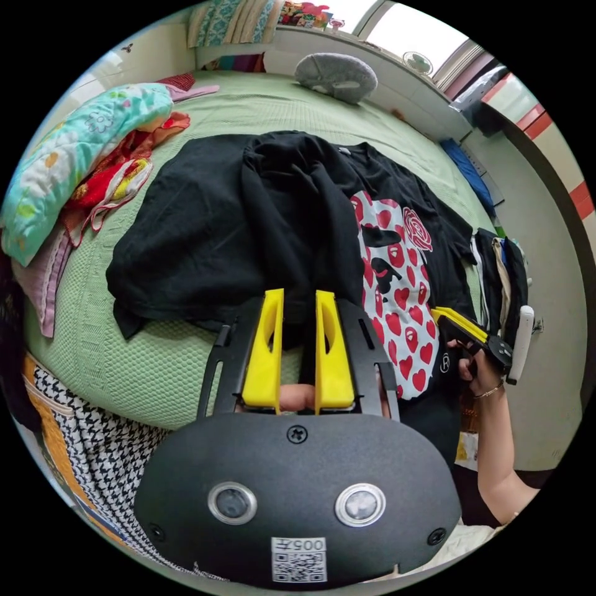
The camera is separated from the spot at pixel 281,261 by 19.6 cm.
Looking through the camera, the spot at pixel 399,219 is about 28.2 cm away.
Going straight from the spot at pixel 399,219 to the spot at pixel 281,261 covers 25.5 cm.
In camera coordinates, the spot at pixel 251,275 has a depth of 18.8 cm.
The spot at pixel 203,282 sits 17.4 cm from the camera.
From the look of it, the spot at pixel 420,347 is 26.1 cm from the camera.
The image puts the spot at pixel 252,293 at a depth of 18.9 cm.
